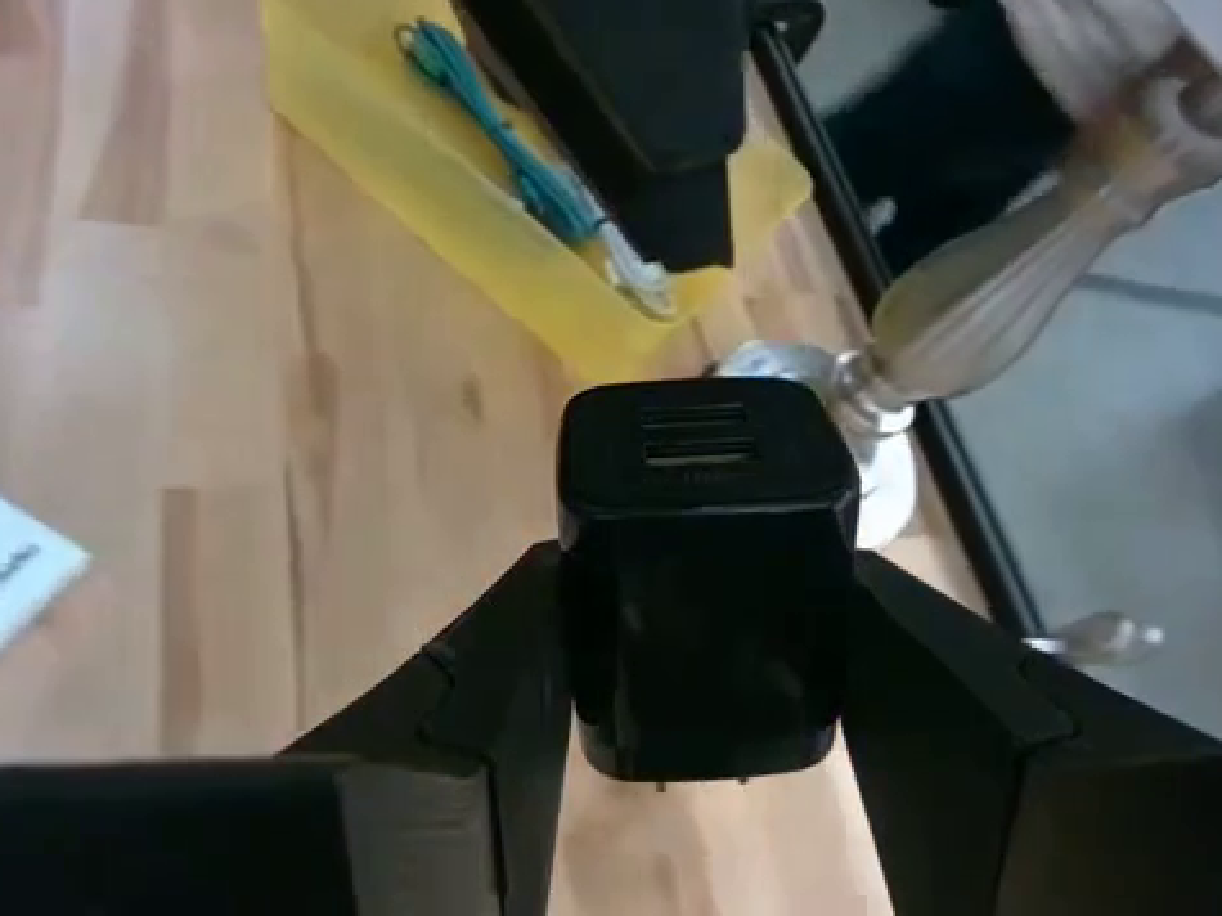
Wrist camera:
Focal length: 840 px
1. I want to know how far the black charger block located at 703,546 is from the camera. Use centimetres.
Roughly 8.7 centimetres from the viewpoint.
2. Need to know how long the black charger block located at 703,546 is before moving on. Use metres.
I'd guess 0.048 metres.
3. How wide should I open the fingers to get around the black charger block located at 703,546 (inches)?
1.2 inches
